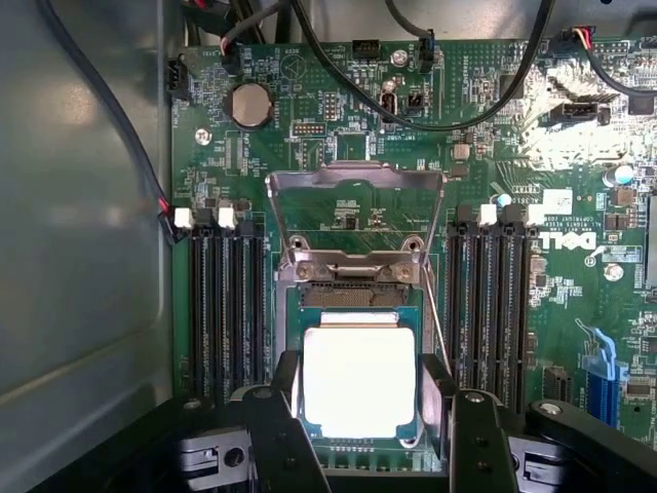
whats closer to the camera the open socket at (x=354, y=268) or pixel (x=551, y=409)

pixel (x=551, y=409)

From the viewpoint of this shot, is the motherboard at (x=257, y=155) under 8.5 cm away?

no

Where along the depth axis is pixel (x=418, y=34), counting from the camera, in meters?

0.159 m

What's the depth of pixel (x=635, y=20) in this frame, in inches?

7.7 in

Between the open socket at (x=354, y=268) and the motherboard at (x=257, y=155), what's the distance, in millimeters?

73 mm

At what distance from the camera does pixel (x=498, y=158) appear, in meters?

0.190 m

